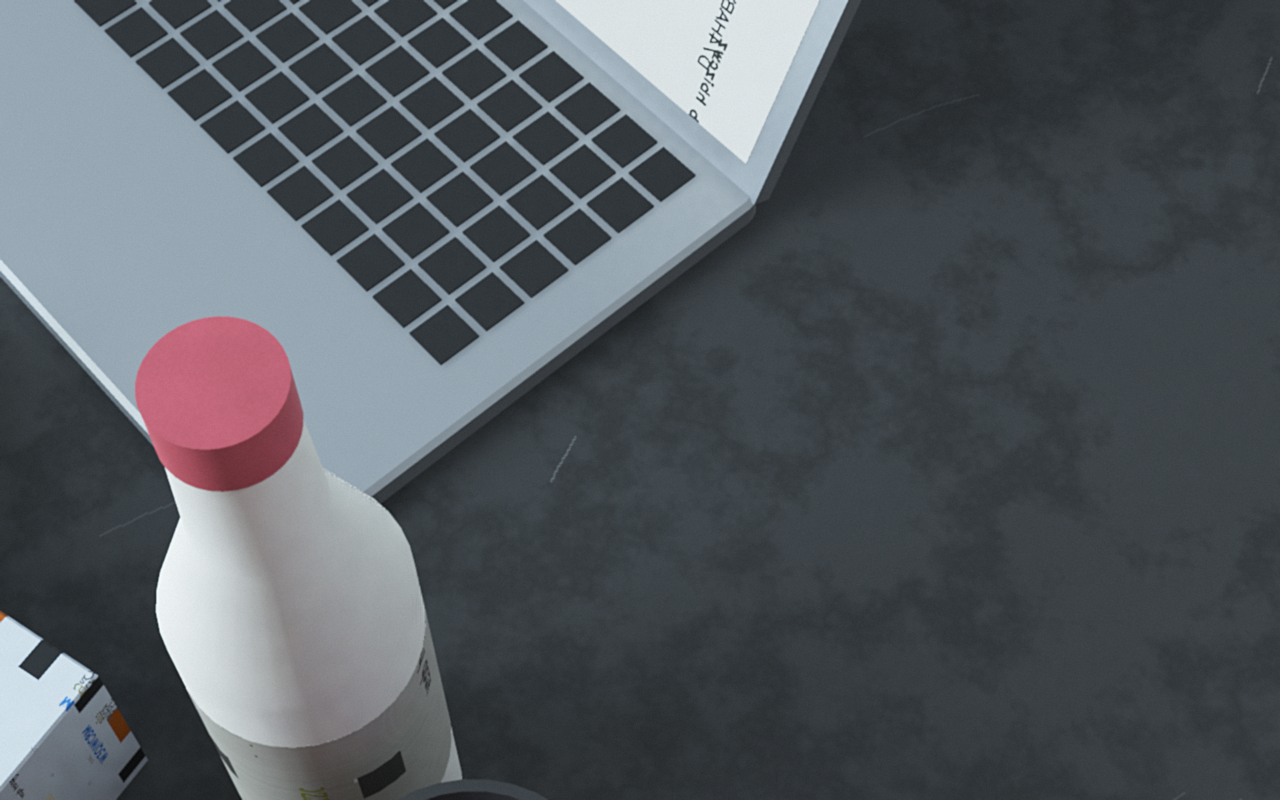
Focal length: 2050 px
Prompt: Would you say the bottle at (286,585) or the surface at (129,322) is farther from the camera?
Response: surface at (129,322)

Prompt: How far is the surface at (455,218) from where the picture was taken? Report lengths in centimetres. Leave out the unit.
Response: 68.2

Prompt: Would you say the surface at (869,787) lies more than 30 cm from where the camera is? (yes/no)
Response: yes

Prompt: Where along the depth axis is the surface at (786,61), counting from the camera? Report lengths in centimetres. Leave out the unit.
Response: 65.8

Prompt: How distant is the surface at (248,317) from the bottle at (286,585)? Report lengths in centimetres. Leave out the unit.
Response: 24.2

